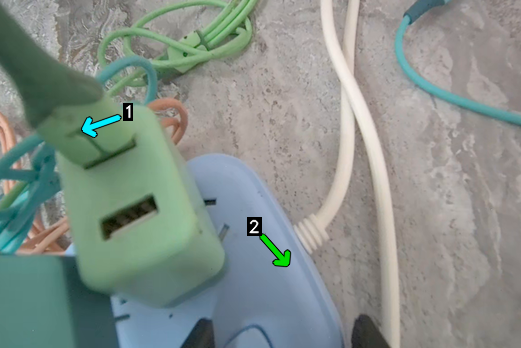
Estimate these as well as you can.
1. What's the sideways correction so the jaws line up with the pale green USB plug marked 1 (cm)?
Left 3.6 centimeters.
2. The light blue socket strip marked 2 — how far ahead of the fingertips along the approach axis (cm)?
Around 1.4 centimeters.
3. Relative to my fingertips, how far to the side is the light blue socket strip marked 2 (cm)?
Right 0.5 centimeters.
